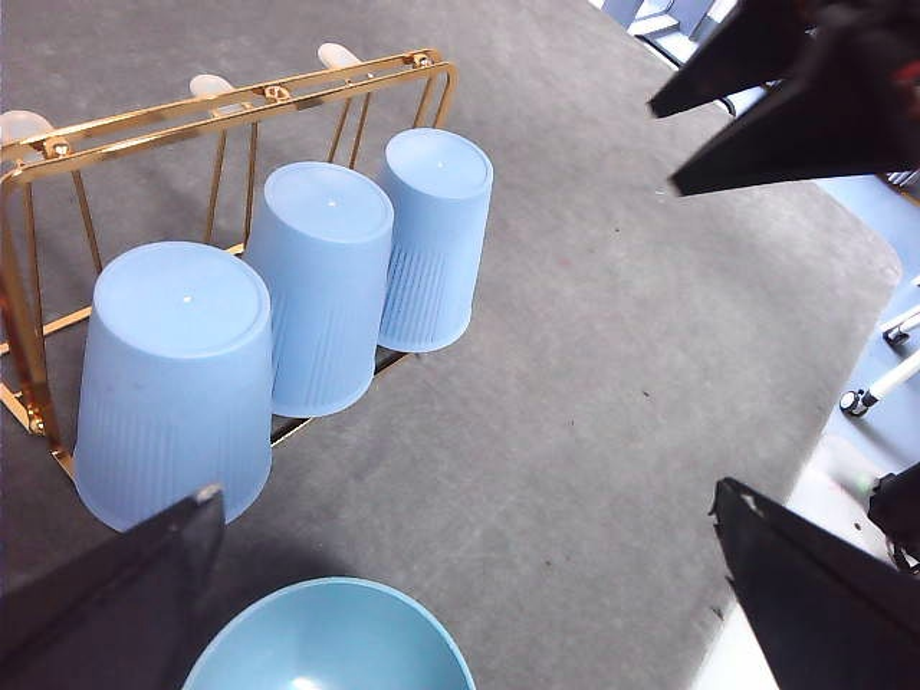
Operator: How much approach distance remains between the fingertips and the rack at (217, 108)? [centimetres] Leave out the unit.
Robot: 17.4
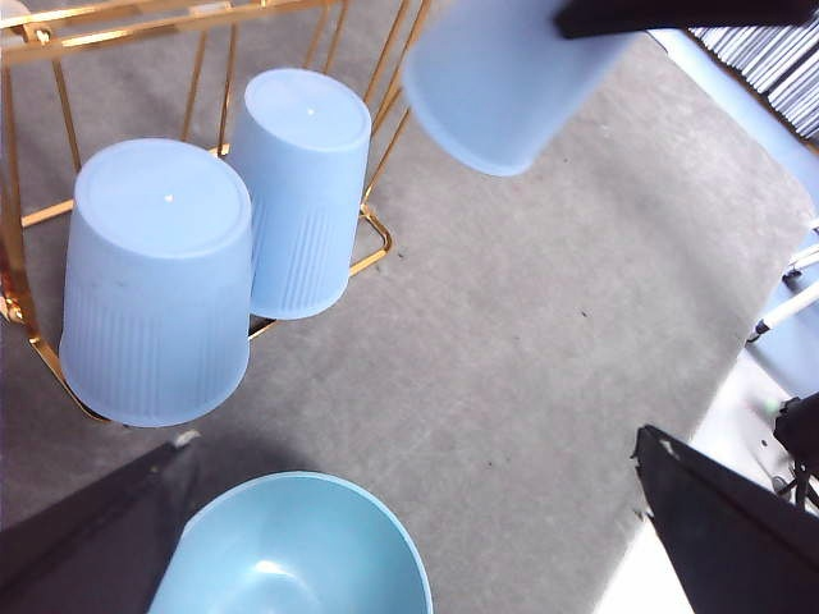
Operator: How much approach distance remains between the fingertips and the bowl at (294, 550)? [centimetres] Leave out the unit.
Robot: 12.3
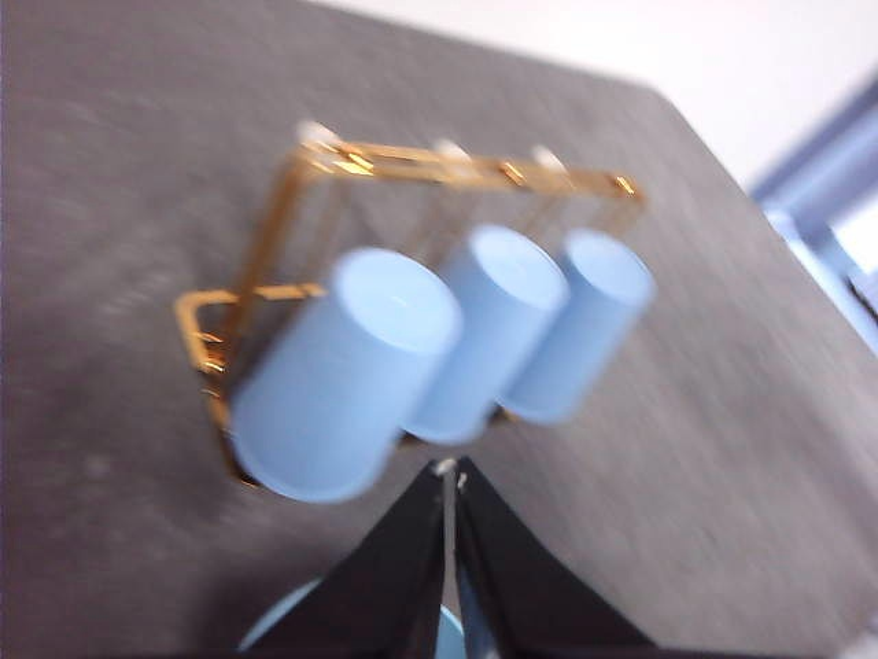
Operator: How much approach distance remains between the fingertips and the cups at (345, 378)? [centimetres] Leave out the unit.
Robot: 12.7
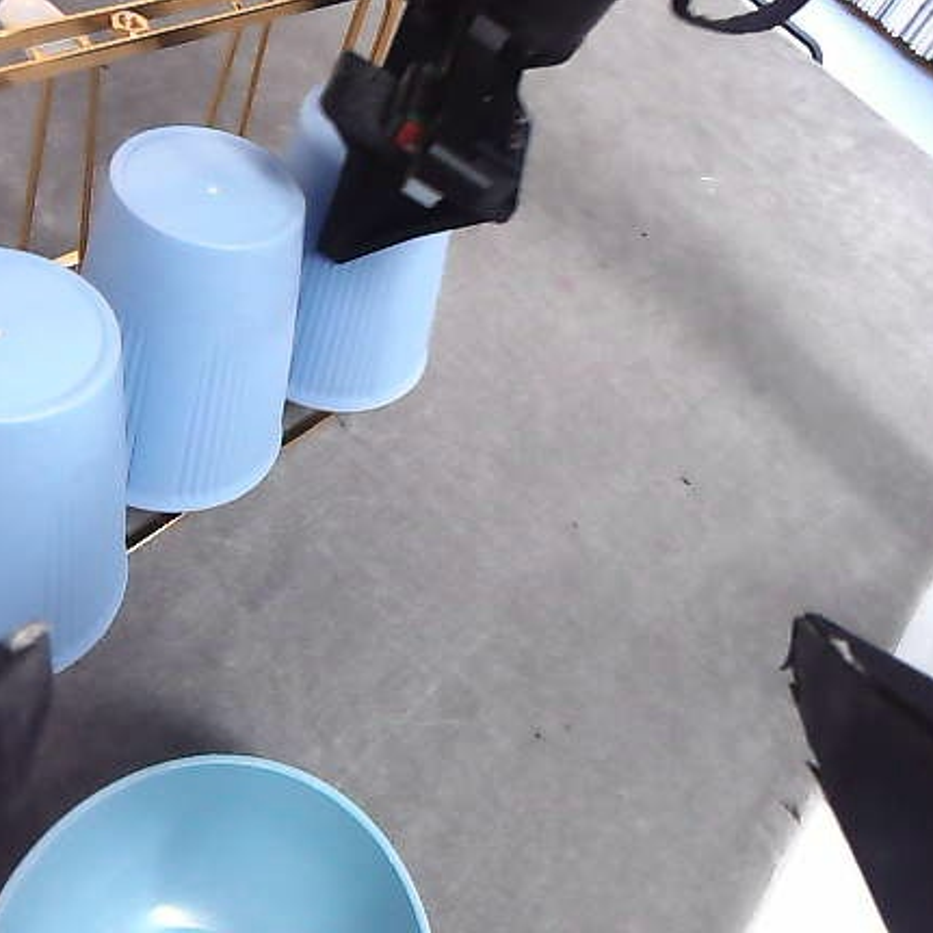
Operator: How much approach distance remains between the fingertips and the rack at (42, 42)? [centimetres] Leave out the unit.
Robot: 17.4
